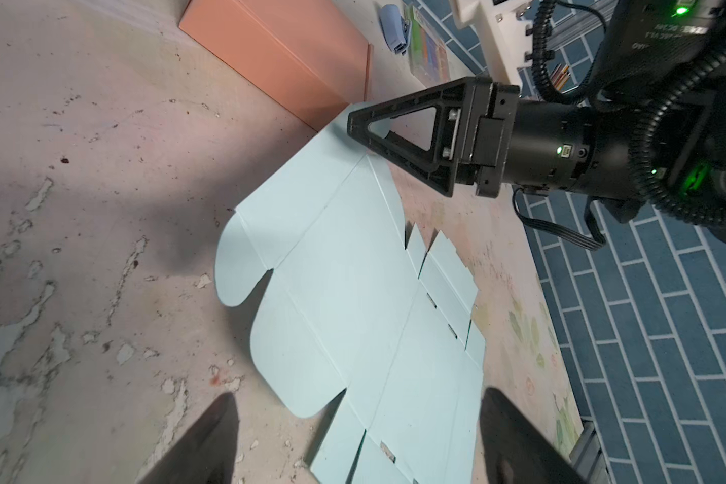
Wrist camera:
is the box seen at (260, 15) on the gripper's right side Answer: no
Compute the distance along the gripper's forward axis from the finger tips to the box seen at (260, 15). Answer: 20.4cm
